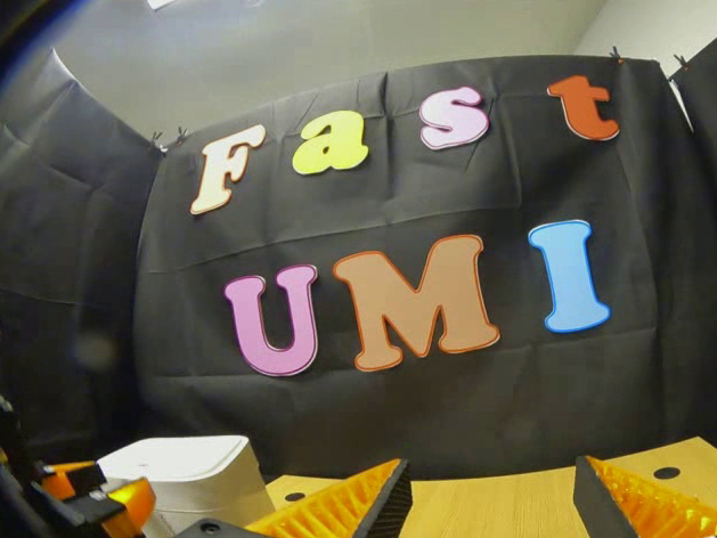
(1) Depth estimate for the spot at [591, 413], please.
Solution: About 0.697 metres
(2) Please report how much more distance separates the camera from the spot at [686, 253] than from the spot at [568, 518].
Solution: About 0.304 metres
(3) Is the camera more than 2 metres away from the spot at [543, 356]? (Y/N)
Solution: N
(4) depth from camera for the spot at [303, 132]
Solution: About 1.117 metres
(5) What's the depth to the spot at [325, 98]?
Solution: About 1.148 metres
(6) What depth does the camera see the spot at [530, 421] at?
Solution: About 0.741 metres
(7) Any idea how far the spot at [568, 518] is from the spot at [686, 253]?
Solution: About 0.825 metres
